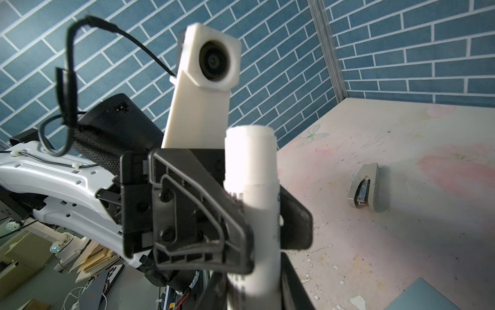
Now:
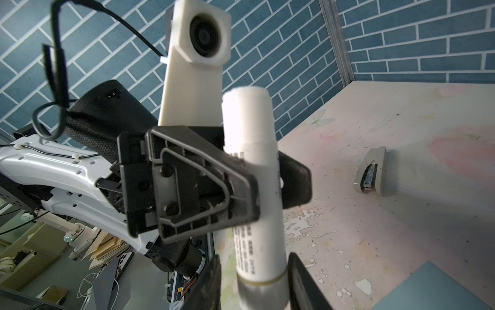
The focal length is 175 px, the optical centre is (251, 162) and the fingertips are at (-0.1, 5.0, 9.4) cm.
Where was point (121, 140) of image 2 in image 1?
[124, 160]
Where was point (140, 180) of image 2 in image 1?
[140, 201]
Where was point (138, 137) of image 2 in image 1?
[141, 156]
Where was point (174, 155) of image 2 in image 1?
[173, 184]
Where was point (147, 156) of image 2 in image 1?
[148, 178]
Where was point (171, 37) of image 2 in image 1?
[180, 62]
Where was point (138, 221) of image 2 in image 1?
[134, 241]
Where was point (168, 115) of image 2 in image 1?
[172, 136]
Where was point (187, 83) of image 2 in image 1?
[193, 106]
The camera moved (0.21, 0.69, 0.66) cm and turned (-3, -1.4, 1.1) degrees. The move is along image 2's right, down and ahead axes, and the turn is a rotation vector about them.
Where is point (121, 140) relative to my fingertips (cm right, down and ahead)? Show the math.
Match in image 1: (124, 160)
Lens distortion: small
Without the rotation = (124, 160) rotated by (3, 1.4, -1.1) degrees = (130, 153)
Disparity in y = 153 - 140 = 13 px
Pixels from centre = 153 - 162 = -9 px
Depth = (focal length * move down - pixels from centre * move ahead) / disparity = (175 * 0.69 - (-9) * 0.66) / 13 = (120.75 - (-5.94)) / 13 = 126.69 / 13 = 9.7 cm
Right of the camera = (x - centre x) * depth / focal length = (121 - 251) * 9.7 / 175 = -7.2 cm
Down from the camera = (y - centre y) * depth / focal length = (140 - 162) * 9.7 / 175 = -1.2 cm
Offset = (right, down, depth) - fingertips = (-7.2, -1.2, 9.7) - (-0.1, 5.0, 9.4) = (-7.1, -6.2, 0.3) cm
Would closing now pinch that exact spot? no
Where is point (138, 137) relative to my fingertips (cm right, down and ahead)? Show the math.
Match in image 1: (141, 156)
Lens distortion: small, but non-square pixels can throw off triangulation
Estimated depth ~ 10.4 cm
Right of the camera = (x - centre x) * depth / focal length = (138 - 251) * 10.4 / 175 = -6.7 cm
Down from the camera = (y - centre y) * depth / focal length = (137 - 162) * 10.4 / 175 = -1.5 cm
Offset = (right, down, depth) - fingertips = (-6.7, -1.5, 10.4) - (-0.1, 5.0, 9.4) = (-6.6, -6.5, 1.0) cm
Would closing now pinch that exact spot? no
